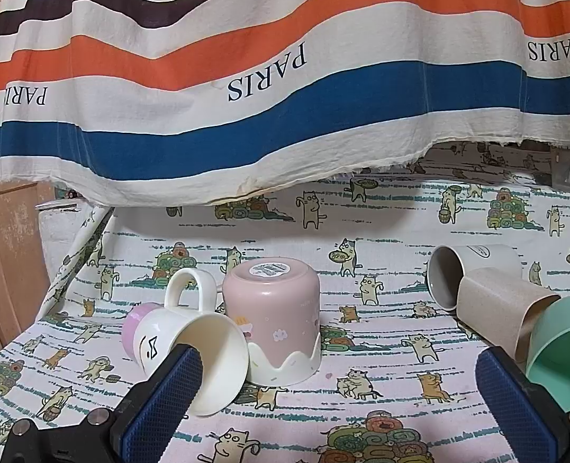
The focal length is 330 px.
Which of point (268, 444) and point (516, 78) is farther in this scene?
point (516, 78)

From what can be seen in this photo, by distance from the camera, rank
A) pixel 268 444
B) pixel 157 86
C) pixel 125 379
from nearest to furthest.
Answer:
1. pixel 268 444
2. pixel 125 379
3. pixel 157 86

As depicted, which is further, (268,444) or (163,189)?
(163,189)

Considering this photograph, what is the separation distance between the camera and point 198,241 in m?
0.46

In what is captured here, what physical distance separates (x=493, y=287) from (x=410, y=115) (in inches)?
8.01

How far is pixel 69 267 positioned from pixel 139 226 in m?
0.13

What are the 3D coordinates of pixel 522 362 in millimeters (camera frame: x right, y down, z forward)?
(219, 122, 227)

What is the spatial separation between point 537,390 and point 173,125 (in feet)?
1.47

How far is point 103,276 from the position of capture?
443mm

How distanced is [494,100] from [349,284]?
315 mm

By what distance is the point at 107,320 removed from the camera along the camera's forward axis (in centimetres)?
40.1

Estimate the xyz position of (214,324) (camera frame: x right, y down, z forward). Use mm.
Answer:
(-54, 69, 235)

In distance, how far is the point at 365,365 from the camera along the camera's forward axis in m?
0.27

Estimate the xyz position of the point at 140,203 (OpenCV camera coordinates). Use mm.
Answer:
(-190, -37, 395)

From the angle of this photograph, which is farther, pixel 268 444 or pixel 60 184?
pixel 60 184

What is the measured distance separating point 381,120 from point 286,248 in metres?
0.22

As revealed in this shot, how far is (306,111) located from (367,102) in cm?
6.5

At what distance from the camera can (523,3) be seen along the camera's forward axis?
0.33 meters

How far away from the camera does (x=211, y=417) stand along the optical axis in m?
0.22

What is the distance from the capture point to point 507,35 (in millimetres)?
295

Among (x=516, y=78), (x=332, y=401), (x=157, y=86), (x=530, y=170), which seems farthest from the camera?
(x=530, y=170)

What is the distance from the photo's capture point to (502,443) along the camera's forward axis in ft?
0.50

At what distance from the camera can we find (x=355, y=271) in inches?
17.16
